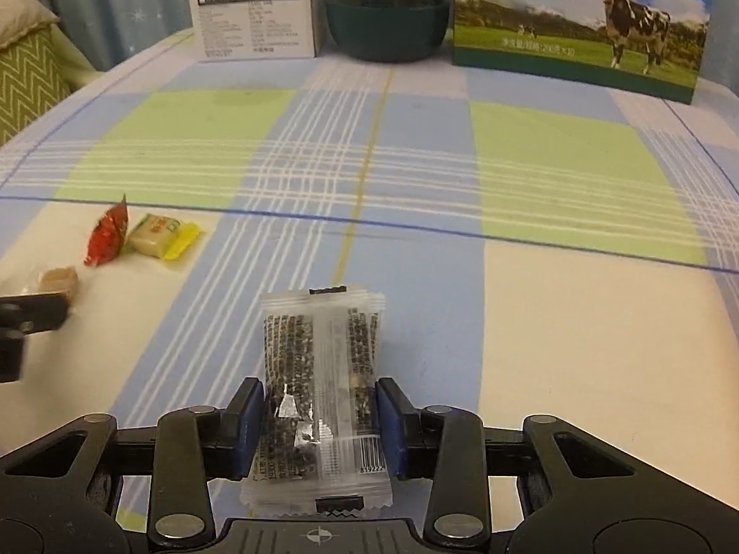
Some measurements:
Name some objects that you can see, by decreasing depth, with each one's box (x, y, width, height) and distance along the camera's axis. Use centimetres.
- small beige candy: [128, 215, 53, 44], 24.9 cm
- yellow wrapped candy: [128, 213, 73, 47], 24.8 cm
- red wrapped candy: [85, 196, 43, 70], 24.3 cm
- small beige candy: [38, 266, 41, 37], 23.2 cm

